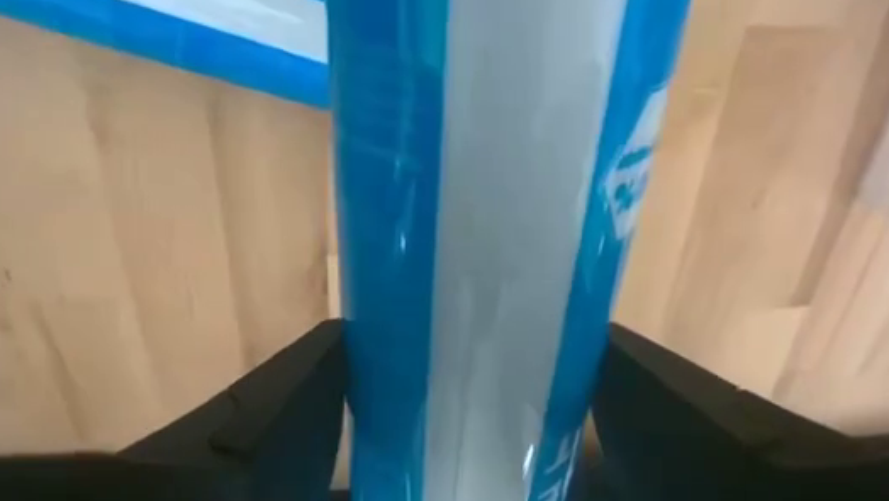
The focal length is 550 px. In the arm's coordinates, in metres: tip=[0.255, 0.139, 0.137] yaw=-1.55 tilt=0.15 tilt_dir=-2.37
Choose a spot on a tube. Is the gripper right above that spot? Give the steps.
Tube: pixel (506, 230)
Going straight down, the gripper lands at: (467, 342)
Gap right in the picture ≈ -0.001 m
Gap up in the picture ≈ 0.036 m
Picture right, in the arm's axes = (cos(yaw), sin(yaw)) = (cos(-1.55), sin(-1.55)) = (0.021, -1.000)
Picture up, in the arm's axes = (-sin(yaw), cos(yaw)) = (1.000, 0.021)
Move = gap right · picture right + gap up · picture up = -0.001 · (0.021, -1.000) + 0.036 · (1.000, 0.021) = (0.036, 0.002) m
New position = tip + move = (0.255, 0.139) + (0.036, 0.002) = (0.291, 0.141) m
Distance to move = √(0.036² + 0.002²) = 0.036 m
Lined up (within 0.02 m)? 0.036 ≥ 0.02, so no
